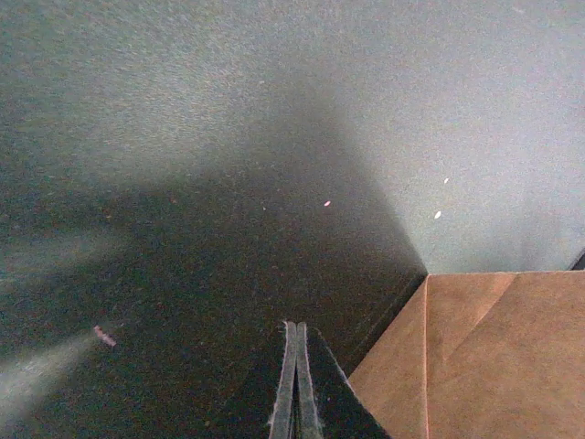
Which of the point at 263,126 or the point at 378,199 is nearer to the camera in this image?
the point at 263,126

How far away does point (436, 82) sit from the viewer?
0.467 ft

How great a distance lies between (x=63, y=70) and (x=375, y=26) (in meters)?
0.089

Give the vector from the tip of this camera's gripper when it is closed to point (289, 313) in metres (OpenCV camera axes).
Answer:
(-0.002, 0.000, 0.035)

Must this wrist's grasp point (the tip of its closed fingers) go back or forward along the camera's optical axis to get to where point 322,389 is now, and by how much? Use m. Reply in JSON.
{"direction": "back", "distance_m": 0.035}

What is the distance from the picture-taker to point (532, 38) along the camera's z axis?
0.181 meters

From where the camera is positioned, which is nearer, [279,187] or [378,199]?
[279,187]

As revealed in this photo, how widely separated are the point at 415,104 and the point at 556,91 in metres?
0.150

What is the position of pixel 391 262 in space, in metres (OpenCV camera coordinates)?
(0.045, 0.018, 0.164)

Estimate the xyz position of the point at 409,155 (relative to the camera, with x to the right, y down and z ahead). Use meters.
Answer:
(0.048, -0.027, 0.147)

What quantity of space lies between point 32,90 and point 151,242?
0.040m

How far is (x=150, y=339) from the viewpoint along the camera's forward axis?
0.098 metres

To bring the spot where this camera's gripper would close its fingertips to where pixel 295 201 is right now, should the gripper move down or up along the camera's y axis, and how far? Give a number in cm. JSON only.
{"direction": "up", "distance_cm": 4.0}

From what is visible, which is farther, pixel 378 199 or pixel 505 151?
pixel 505 151

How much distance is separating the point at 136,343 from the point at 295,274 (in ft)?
0.180

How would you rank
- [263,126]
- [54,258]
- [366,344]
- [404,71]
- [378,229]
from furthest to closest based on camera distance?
1. [366,344]
2. [378,229]
3. [404,71]
4. [263,126]
5. [54,258]

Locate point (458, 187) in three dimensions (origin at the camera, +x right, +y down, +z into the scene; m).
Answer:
(0.084, -0.018, 0.182)

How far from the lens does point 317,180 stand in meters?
0.118

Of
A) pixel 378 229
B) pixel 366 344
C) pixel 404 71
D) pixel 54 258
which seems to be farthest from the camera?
pixel 366 344

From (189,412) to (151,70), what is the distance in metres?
0.102

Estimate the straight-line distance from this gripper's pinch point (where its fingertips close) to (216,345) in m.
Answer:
0.031

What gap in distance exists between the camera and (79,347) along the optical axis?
0.283 ft

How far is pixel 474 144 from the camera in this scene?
179mm

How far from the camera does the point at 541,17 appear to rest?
0.180 meters

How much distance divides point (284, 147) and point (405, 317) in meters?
0.114

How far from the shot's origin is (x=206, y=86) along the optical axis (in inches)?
3.36

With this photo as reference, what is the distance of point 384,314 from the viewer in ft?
0.579
